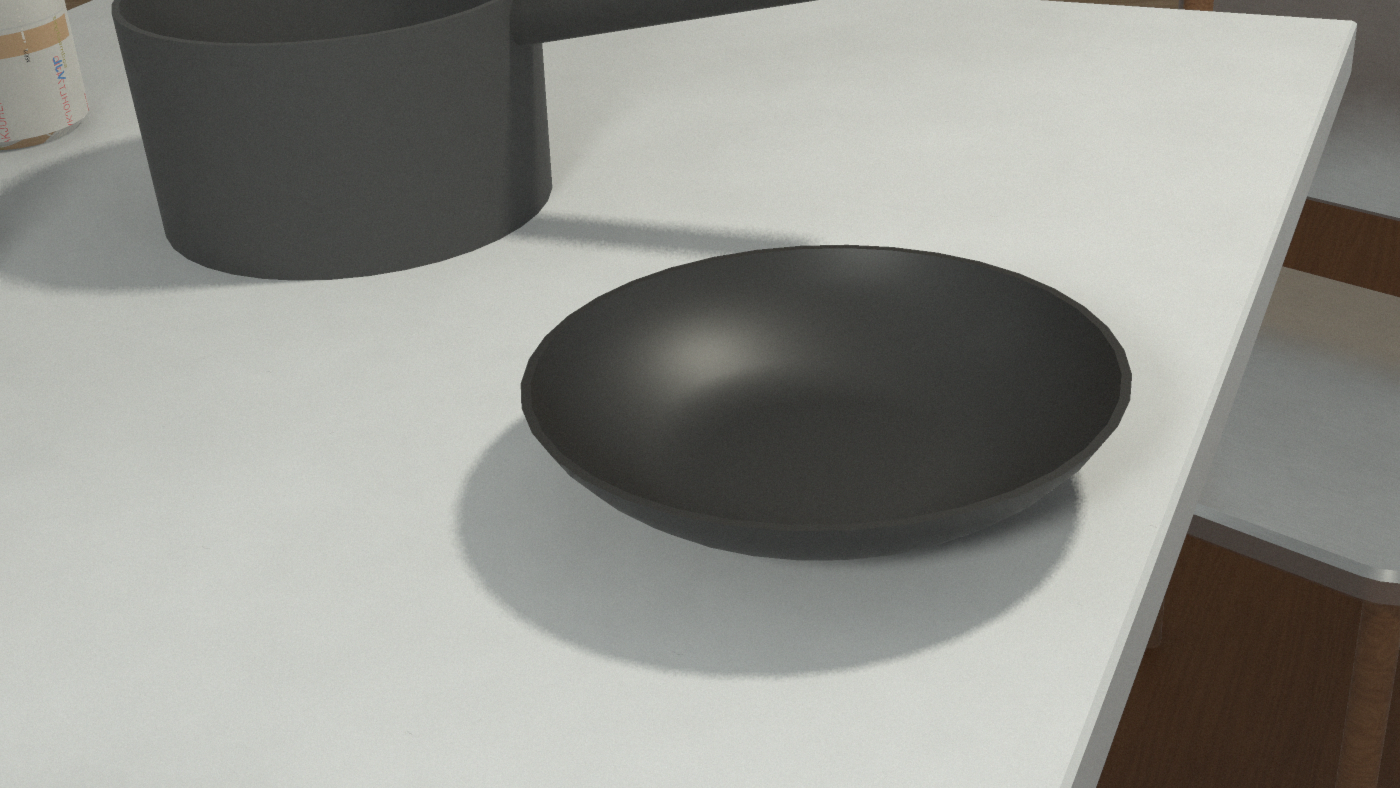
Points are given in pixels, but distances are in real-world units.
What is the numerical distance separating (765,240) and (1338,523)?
711mm

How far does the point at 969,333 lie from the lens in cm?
58.0

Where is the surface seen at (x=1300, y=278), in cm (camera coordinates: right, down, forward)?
(54.3, -10.4, 160.5)

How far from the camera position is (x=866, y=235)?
2.301 ft

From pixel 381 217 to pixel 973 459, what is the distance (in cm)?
26.6

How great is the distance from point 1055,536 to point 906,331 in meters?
0.109

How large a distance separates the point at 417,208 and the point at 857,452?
0.230 metres

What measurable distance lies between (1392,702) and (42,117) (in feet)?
4.768

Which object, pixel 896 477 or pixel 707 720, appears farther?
pixel 896 477

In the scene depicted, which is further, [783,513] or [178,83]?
[178,83]

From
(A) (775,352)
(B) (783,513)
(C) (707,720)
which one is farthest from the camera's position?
(A) (775,352)

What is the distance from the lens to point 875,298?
23.54 inches

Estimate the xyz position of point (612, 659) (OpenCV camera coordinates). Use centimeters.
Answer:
(-2.3, 7.0, 46.6)

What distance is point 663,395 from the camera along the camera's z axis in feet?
1.876

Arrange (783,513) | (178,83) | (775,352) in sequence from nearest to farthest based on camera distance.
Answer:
(783,513) < (775,352) < (178,83)

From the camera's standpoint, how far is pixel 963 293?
0.586 meters

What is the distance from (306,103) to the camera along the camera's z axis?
2.149 feet

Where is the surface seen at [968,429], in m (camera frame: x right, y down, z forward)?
(0.084, 0.011, 0.554)

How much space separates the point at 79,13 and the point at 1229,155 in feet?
2.211

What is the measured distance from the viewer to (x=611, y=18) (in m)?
0.676

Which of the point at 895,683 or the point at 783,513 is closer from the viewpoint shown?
the point at 895,683

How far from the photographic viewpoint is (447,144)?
0.682 m

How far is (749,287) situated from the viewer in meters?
0.601
